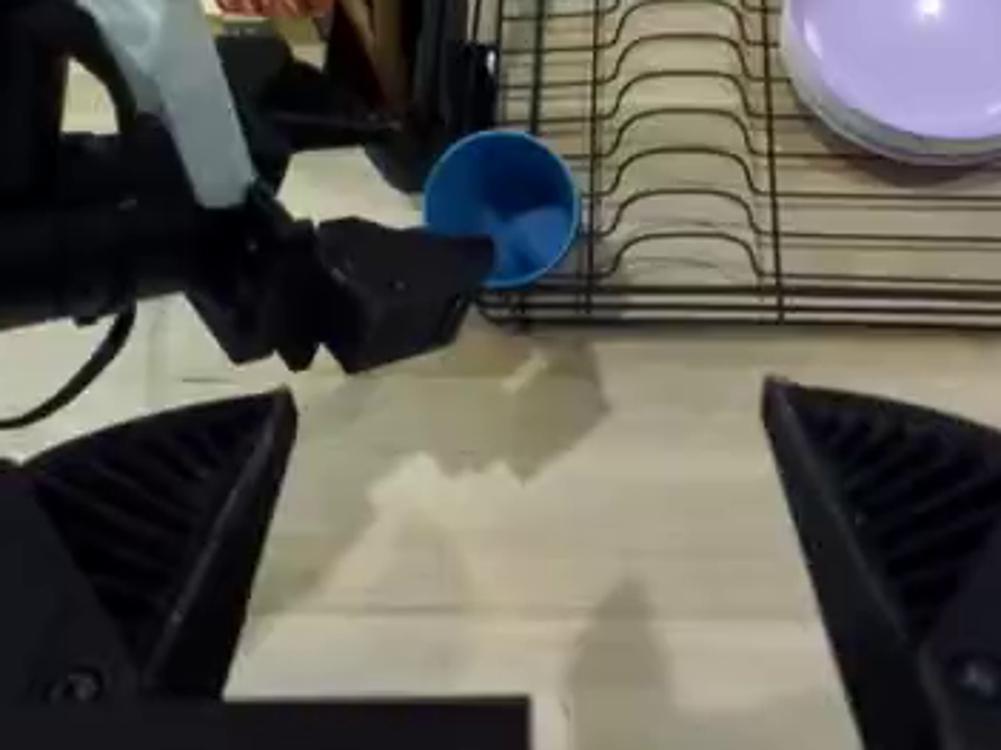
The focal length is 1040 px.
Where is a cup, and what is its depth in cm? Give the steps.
Pixel: (503, 203)
Edge pixels: (449, 146), (561, 263)
Size in pixels = sqrt((561 - 449)**2 + (263 - 146)**2) = 162 px
True size ~ 8.5 cm
Distance = focal length * true size / size in pixels = 1040 * 8.5 / 162 = 54.6 cm
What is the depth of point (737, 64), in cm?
67.6
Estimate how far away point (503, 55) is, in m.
0.70
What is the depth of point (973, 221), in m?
0.62
